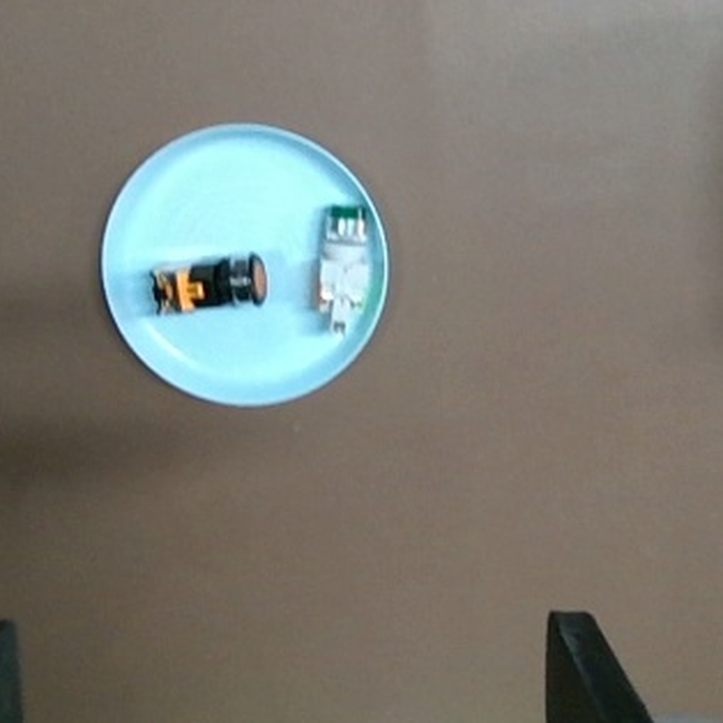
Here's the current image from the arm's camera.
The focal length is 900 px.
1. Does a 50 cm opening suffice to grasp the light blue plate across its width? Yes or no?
Yes.
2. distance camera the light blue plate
57.9 cm.
